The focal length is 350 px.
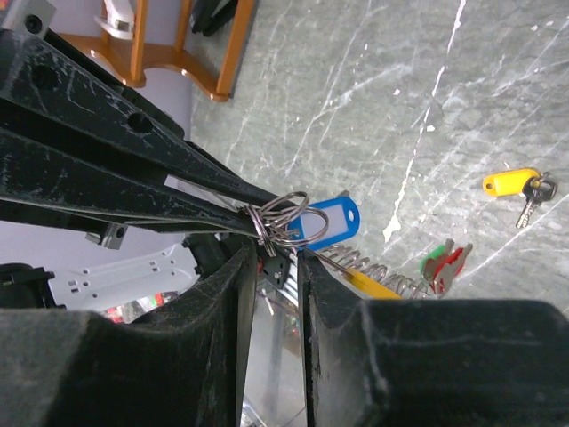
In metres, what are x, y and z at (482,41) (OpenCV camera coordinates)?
(0.184, -0.163, 0.332)

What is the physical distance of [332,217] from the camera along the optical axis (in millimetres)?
174

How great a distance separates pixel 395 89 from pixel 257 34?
0.265 metres

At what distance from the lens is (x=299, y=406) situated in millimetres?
693

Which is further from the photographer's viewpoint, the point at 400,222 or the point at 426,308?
the point at 400,222

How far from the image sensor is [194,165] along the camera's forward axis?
0.144m

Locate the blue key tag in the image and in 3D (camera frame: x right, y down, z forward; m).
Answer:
(331, 222), at (0.020, 0.006, 0.173)

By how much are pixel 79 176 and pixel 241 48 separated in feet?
1.685

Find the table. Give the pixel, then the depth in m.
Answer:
(373, 98), 0.428 m

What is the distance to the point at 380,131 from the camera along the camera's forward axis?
43.0 cm

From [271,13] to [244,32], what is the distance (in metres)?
0.056

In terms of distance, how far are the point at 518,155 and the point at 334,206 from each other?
25.3 centimetres

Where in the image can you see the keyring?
[283,216]

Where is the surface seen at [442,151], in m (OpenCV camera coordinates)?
(0.165, -0.065, 0.381)

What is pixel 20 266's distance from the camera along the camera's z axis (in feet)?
1.309

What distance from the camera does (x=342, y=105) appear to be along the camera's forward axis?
46.2cm

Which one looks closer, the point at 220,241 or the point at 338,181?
the point at 338,181

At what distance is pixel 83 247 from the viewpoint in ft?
2.474

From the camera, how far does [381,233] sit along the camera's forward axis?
0.459 m

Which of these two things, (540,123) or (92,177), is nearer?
(92,177)
